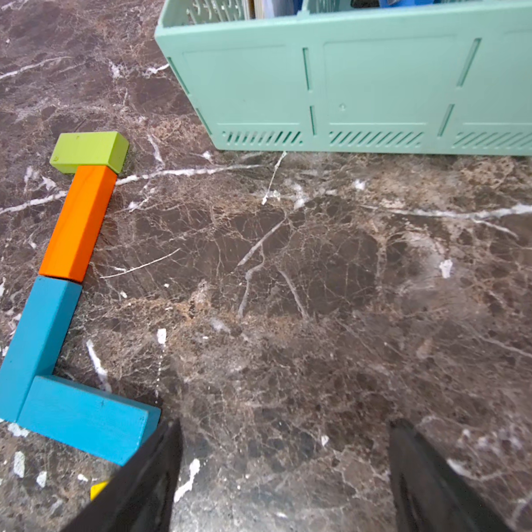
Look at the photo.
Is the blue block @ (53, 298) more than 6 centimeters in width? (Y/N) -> N
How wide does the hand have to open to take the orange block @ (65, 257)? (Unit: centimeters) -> about 3.2 centimeters
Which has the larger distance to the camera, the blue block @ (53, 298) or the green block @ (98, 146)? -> the green block
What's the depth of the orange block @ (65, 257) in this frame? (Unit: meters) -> about 0.222 meters
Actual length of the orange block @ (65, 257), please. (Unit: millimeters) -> about 89 millimeters
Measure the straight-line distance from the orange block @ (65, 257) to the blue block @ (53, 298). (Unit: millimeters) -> about 29 millimeters
